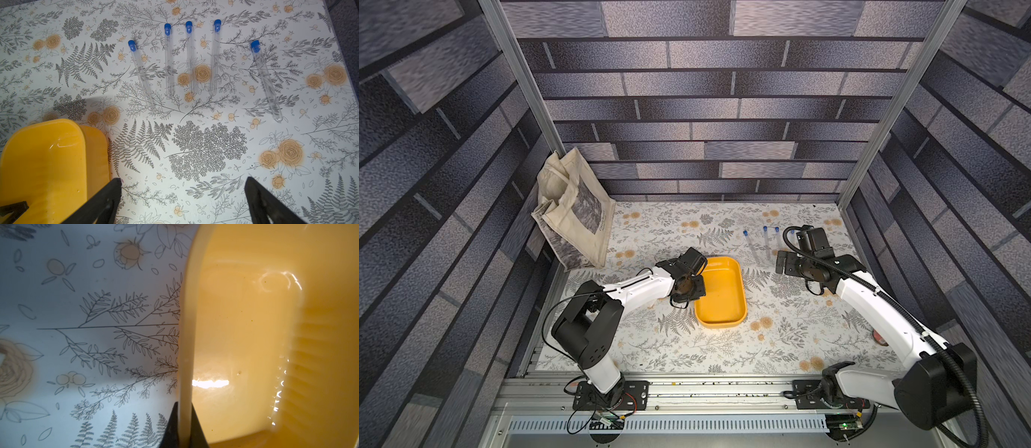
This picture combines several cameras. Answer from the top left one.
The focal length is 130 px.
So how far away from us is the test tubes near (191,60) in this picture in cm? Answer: 27.7 centimeters
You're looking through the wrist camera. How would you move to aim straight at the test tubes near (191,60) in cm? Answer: 2.0 centimeters right; 6.1 centimeters up
